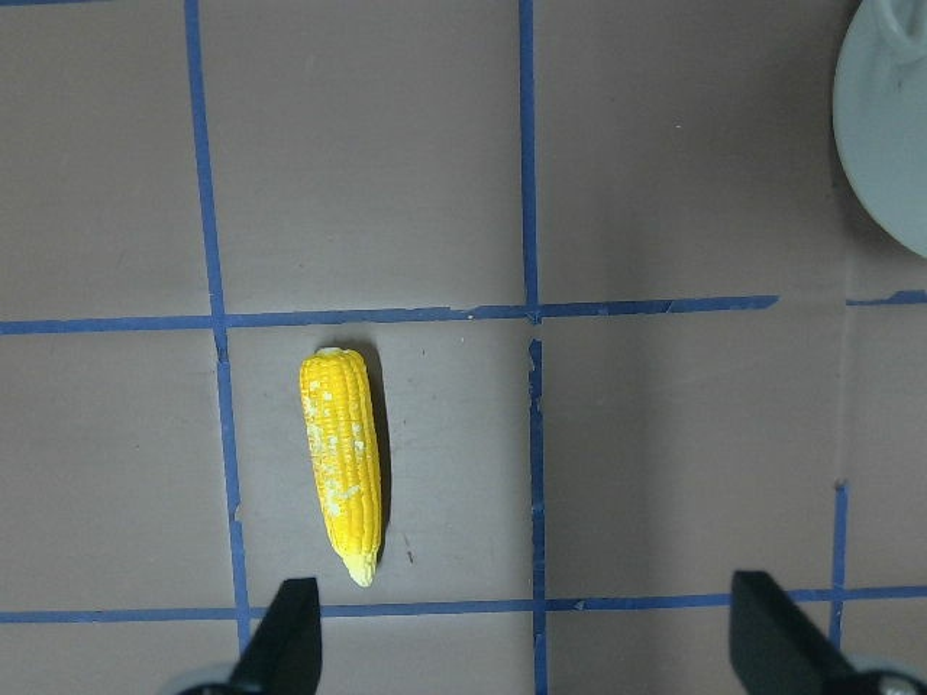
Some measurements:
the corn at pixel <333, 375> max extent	7.2 in
